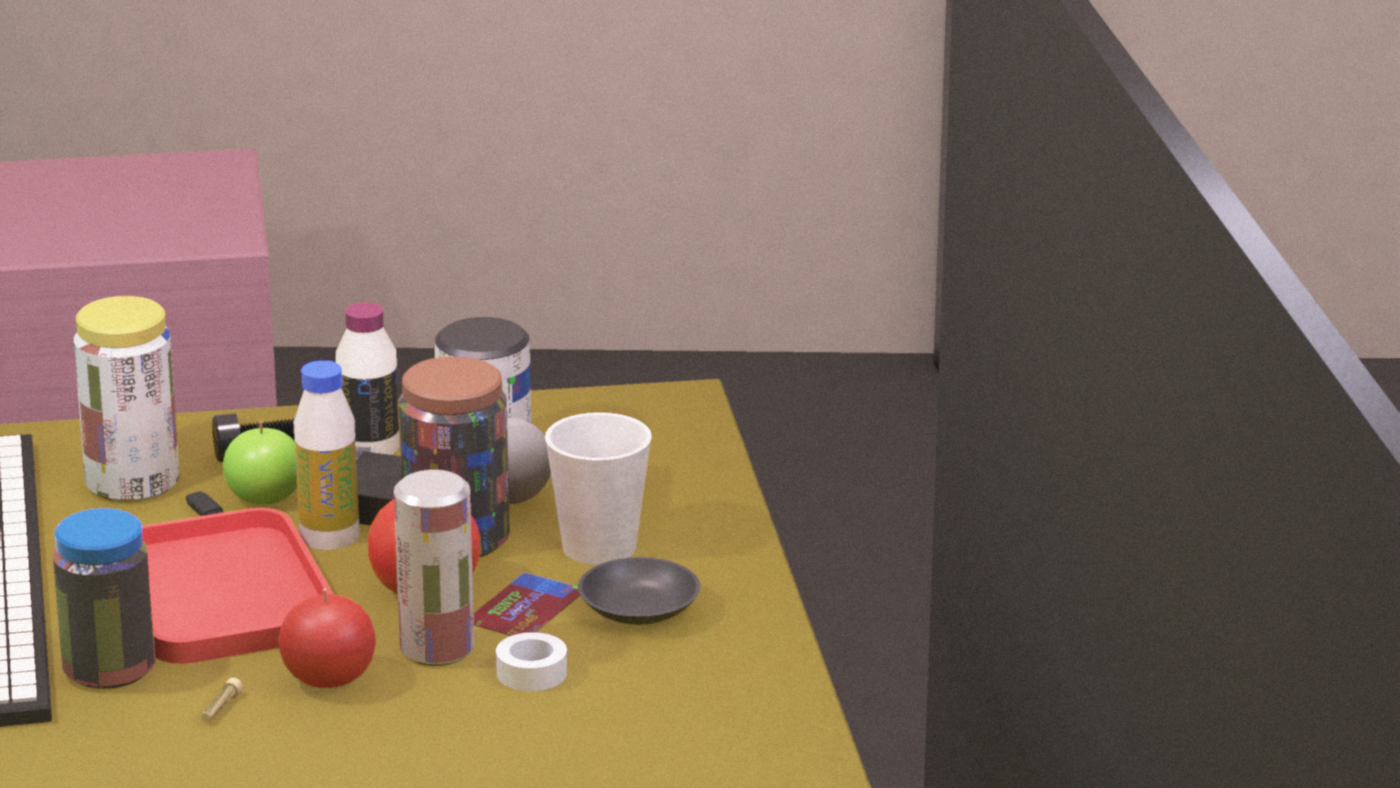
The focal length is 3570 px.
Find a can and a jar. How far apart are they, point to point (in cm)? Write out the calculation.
Can: pixel (434, 567), depth ≈ 250.8 cm
Jar: pixel (126, 399), depth ≈ 272.9 cm
Gap across the image ≈ 27.8 cm
Depth gap = 272.9 - 250.8 = 22.1 cm
Distance = √(gap across the image² + depth gap²) = √(27.8² + 22.1²) = 35.5 cm
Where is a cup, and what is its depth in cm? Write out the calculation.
Position in the image: (598, 483)
Opposite edges: (598, 413), (598, 564)
Span in pixels = 564 - 413 = 151 px
Actual span ≈ 11.5 cm
Depth = focal length · actual span / span in pixels = 3570 · 11.5 / 151 = 271.9 cm
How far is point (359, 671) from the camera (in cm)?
250.2
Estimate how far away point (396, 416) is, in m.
2.844
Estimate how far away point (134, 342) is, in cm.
271.4
